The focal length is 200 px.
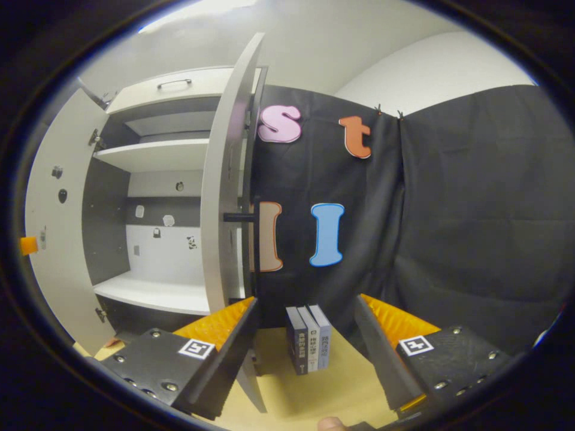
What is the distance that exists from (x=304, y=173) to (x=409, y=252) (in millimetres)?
685

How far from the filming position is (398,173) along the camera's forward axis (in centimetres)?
87.5

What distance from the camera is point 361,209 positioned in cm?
87.0

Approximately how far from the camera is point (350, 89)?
4.869 ft

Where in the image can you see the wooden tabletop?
(334, 389)

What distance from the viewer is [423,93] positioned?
28.10 inches

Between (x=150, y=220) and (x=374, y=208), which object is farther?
(x=374, y=208)

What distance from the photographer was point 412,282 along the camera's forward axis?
2.467 ft

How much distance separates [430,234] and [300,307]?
0.69m

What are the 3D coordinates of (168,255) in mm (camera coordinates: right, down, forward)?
(-463, 171, 624)

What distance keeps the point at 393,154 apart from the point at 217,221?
1037mm

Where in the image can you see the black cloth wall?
(460, 227)

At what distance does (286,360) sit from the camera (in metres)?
0.55

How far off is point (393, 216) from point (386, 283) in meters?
0.43

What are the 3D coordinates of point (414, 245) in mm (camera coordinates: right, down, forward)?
(623, 165, 790)

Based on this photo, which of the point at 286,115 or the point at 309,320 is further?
the point at 286,115

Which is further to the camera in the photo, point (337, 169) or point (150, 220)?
point (337, 169)

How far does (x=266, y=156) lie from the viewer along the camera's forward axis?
773mm

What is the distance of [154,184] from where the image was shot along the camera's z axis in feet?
1.95
